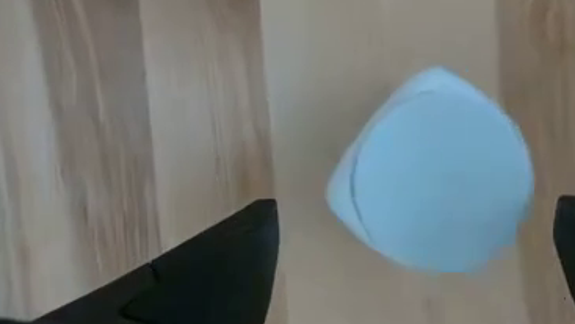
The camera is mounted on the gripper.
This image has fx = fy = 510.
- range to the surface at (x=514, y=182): 4 inches.
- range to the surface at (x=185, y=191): 8 inches.
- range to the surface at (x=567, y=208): 4 inches.
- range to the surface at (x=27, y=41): 8 inches.
